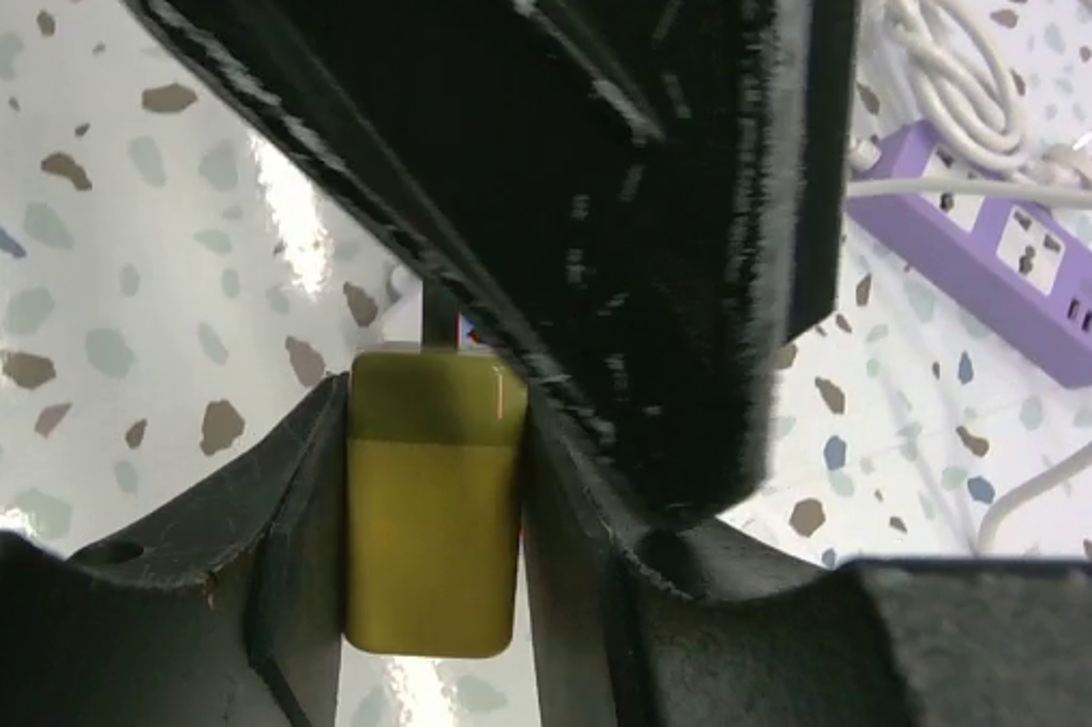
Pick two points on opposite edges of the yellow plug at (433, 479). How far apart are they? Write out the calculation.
Physical span ≈ 4.4 cm
Edges: (424, 654), (440, 350)
Apparent span = √((440 - 424)² + (654 - 350)²) = 304 px
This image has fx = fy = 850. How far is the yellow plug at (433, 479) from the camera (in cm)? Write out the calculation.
Distance = focal length × physical span / apparent span = 850 × 4.4 / 304 = 12.3 cm
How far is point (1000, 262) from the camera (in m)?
0.385
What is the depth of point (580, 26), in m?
0.069
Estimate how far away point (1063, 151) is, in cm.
42.9
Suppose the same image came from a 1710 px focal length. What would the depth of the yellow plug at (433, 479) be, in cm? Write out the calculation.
Distance = focal length × physical span / apparent span = 1710 × 4.4 / 304 = 24.8 cm
